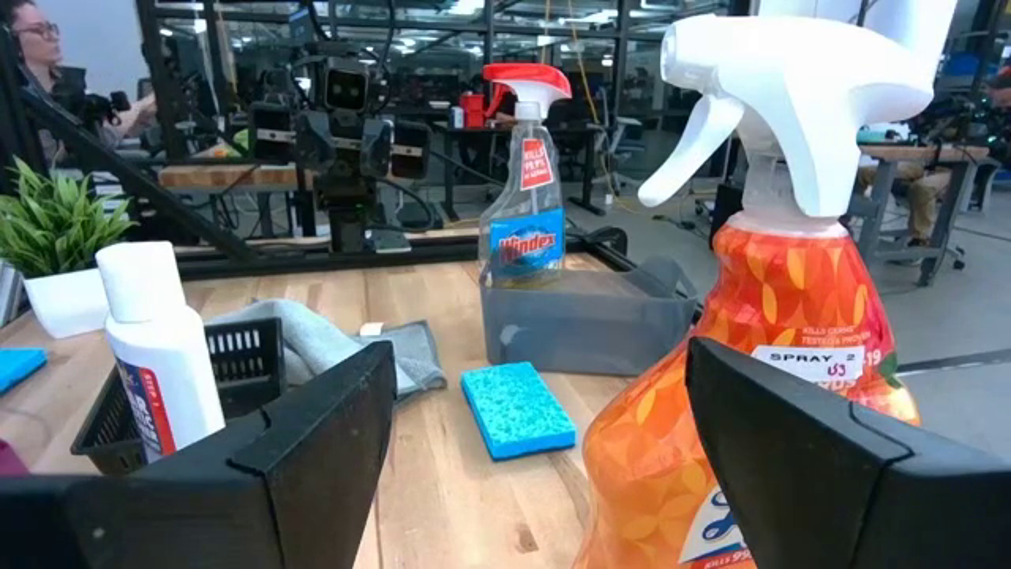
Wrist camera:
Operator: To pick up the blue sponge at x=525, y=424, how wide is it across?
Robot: Looks like 6.5 cm.
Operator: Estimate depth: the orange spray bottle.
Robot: That's 15.7 cm.
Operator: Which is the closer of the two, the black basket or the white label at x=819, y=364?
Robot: That's the white label.
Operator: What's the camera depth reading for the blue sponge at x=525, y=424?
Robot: Around 37.5 cm.
